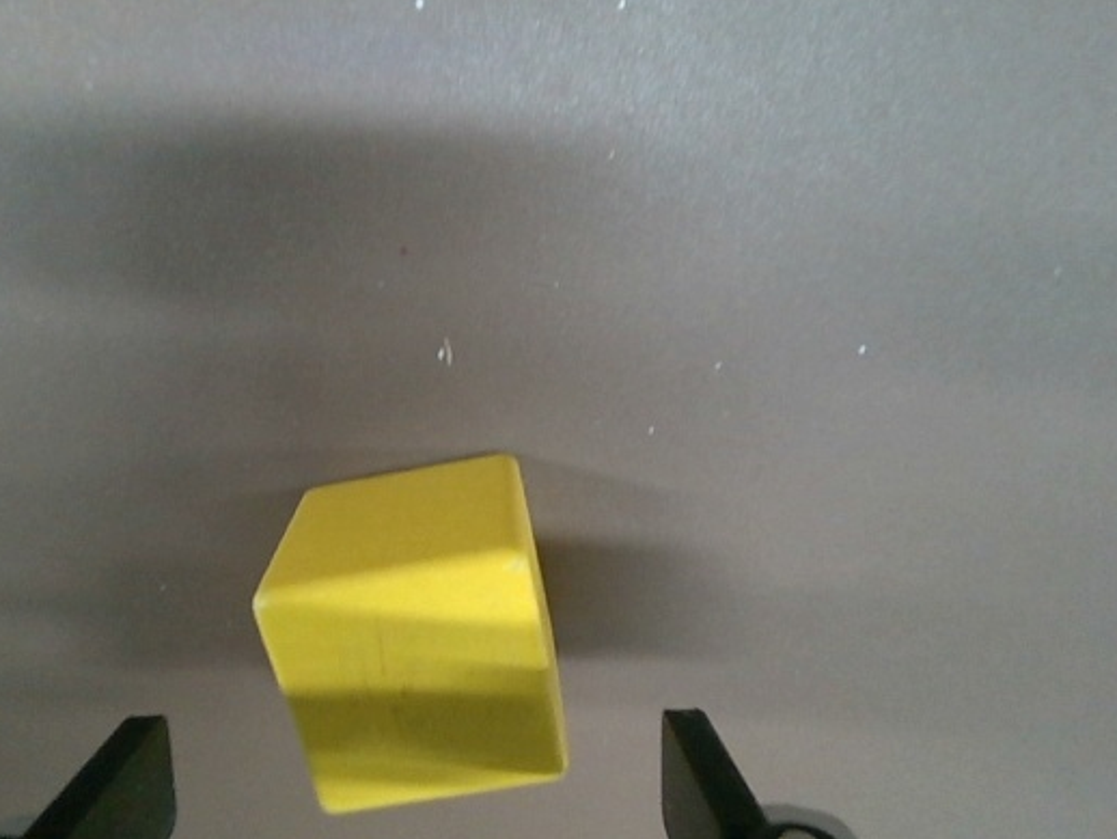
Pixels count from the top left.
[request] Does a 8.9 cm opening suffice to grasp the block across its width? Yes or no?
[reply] yes
